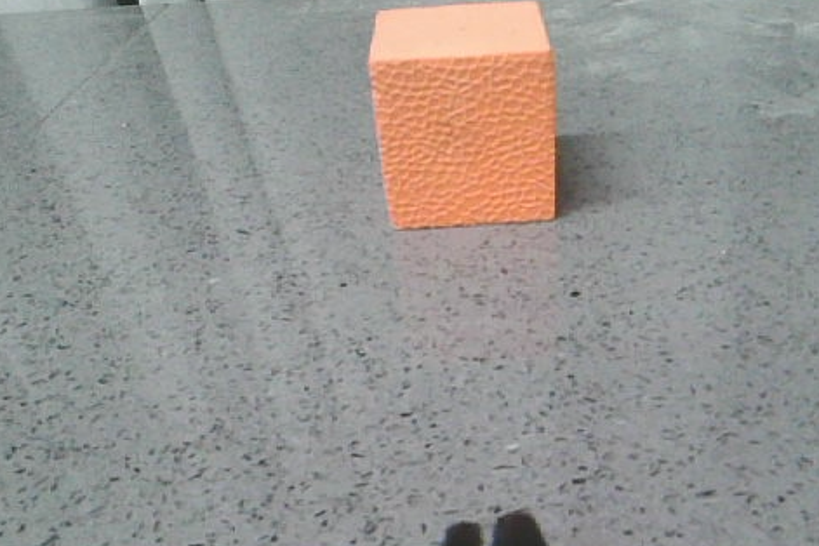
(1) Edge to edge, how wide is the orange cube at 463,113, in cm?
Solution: 6.0 cm
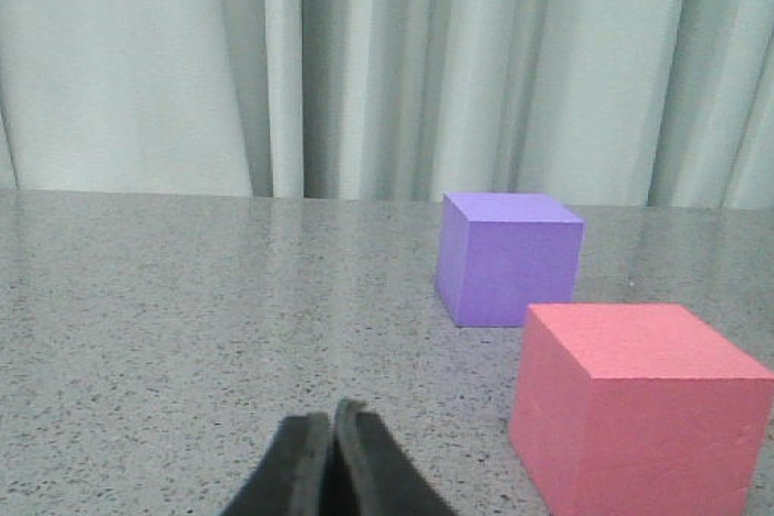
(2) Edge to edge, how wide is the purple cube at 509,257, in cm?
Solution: 8.1 cm
